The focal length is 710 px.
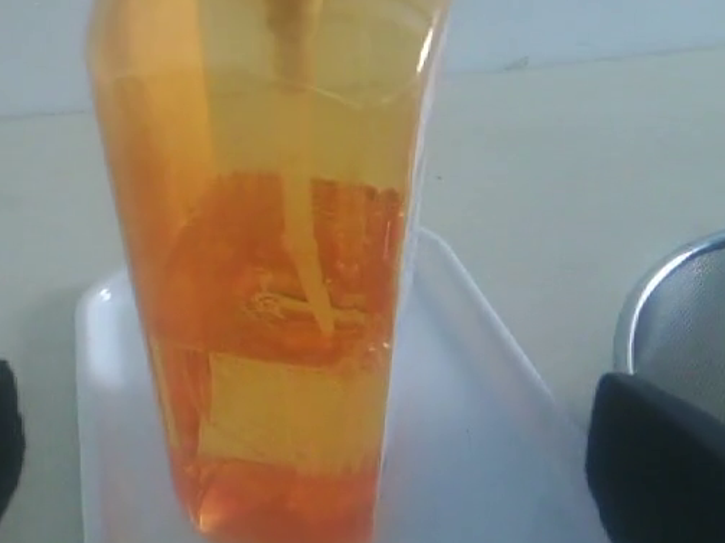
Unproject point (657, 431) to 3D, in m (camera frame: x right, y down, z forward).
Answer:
(0.042, 0.023, 0.105)

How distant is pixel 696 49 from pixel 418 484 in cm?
52.4

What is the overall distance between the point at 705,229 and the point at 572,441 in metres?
0.195

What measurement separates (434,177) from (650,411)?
0.387 metres

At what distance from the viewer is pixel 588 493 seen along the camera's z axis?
30.2cm

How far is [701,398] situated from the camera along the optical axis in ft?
0.971

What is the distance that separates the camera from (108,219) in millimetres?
439

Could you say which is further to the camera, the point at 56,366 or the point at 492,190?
the point at 492,190

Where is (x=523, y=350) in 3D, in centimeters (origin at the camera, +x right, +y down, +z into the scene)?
(8.0, 3.9, 36.1)

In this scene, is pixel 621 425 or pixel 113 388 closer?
pixel 621 425

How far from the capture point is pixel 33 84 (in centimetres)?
50.5

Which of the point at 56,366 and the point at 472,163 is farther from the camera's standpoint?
the point at 472,163

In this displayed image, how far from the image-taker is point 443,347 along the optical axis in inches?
14.16

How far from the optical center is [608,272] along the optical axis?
1.348 feet

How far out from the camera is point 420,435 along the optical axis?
319mm

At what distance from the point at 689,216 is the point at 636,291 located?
17.6 cm

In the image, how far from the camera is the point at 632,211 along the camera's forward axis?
457 millimetres

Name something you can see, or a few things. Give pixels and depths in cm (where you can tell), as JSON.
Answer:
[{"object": "bottle", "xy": [281, 271]}, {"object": "tray", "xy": [467, 416], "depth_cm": 32.8}]
